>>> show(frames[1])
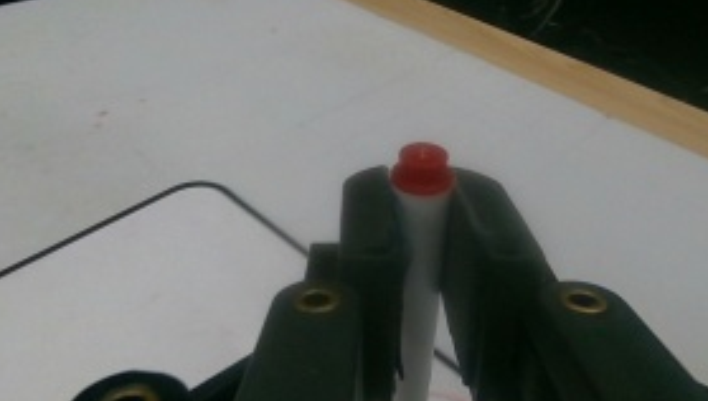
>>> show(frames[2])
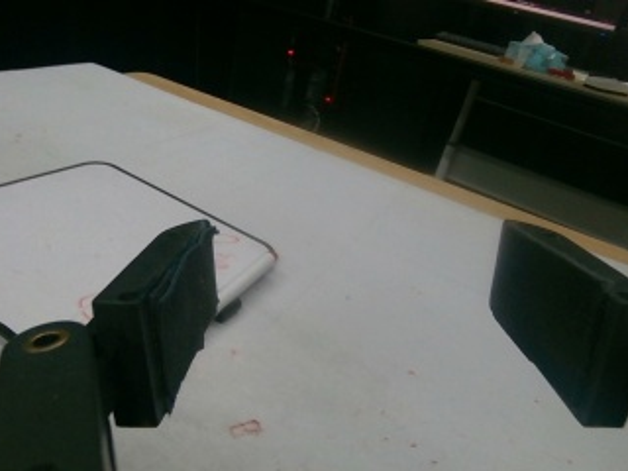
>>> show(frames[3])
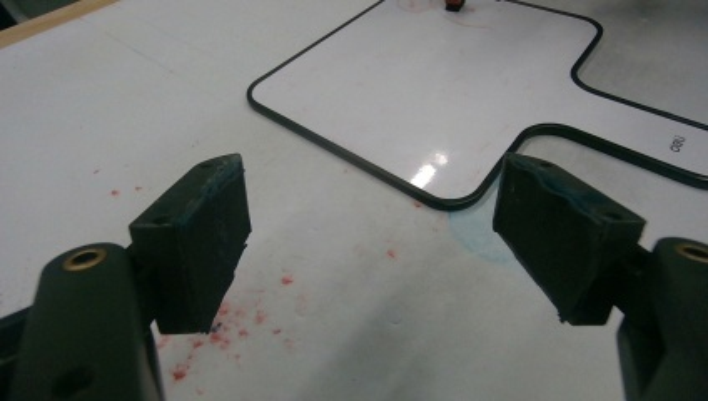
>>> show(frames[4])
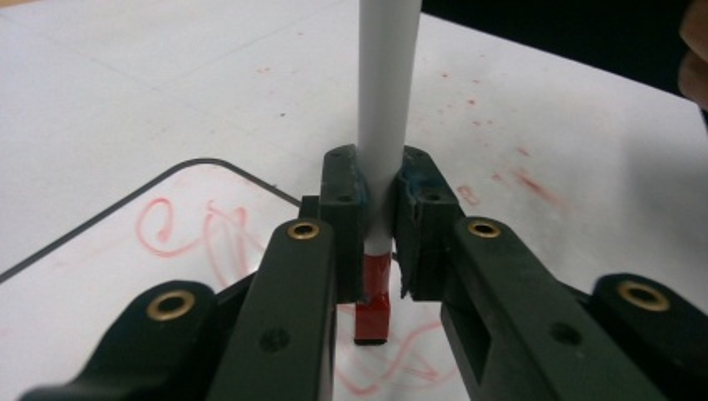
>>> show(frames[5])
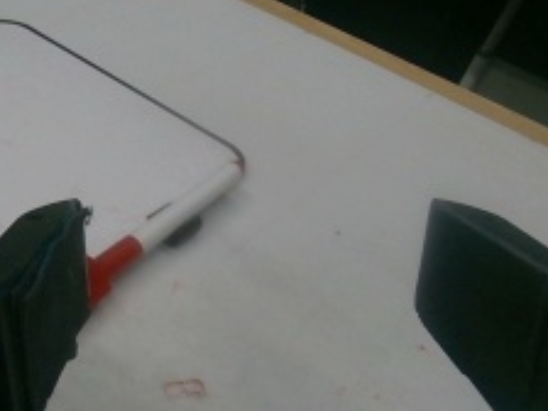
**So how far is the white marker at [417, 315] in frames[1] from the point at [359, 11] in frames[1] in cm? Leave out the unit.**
38.7

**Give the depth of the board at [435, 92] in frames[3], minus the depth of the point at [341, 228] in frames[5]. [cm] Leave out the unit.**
-5.2

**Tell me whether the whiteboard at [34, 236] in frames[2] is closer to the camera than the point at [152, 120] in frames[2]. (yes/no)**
yes

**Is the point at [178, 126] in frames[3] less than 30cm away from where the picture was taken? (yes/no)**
yes

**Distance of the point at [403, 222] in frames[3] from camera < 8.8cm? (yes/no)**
no

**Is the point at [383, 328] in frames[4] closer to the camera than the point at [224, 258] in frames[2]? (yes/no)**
yes

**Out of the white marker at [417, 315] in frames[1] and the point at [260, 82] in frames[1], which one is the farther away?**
point at [260, 82] in frames[1]

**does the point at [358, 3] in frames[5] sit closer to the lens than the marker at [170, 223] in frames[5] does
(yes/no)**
no

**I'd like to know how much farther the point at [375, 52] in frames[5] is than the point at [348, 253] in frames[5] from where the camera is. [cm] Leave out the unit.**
29.0

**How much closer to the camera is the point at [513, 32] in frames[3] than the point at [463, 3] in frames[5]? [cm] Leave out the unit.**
139.6

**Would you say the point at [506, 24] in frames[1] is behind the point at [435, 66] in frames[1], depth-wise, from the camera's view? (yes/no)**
yes

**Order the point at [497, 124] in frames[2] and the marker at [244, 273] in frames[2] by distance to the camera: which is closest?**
marker at [244, 273] in frames[2]

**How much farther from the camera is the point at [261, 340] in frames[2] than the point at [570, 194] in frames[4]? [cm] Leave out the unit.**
3.4

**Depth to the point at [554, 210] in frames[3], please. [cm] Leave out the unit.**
8.5

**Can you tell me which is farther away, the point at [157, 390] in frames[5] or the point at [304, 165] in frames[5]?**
point at [304, 165] in frames[5]

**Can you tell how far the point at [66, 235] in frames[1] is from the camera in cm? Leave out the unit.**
24.5

